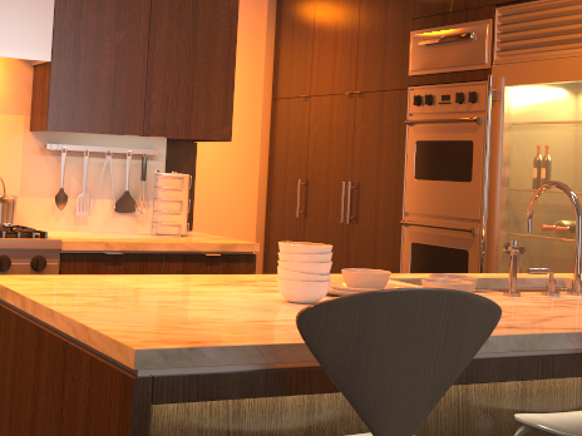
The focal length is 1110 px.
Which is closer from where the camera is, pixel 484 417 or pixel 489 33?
pixel 484 417

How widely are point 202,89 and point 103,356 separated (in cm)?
315

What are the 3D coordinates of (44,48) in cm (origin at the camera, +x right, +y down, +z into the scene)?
(-108, -75, 491)

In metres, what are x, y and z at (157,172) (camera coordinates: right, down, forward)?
(-0.65, -0.23, 5.51)

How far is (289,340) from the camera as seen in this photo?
222 cm

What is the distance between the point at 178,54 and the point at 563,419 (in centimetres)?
299

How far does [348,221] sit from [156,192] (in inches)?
64.6

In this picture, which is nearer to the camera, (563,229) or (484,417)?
(484,417)

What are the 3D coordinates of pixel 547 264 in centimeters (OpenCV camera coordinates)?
(120, 22, 520)

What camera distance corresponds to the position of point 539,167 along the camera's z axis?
5253 millimetres

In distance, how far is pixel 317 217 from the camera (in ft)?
23.7

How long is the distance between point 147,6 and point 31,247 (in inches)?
50.1

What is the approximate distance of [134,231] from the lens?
5.48 meters

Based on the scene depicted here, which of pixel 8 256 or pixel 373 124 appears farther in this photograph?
pixel 373 124

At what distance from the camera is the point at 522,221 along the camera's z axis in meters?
5.36

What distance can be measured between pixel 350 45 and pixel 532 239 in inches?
84.0

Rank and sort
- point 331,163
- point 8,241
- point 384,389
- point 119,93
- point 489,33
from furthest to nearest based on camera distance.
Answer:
point 331,163 → point 489,33 → point 119,93 → point 8,241 → point 384,389

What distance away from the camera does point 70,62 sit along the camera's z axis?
4974mm

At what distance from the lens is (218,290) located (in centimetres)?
306

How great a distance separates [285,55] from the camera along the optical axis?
7.70 meters

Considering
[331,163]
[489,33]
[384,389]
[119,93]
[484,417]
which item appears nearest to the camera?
[384,389]

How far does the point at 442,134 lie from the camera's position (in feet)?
19.6

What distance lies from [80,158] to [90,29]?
2.17 ft
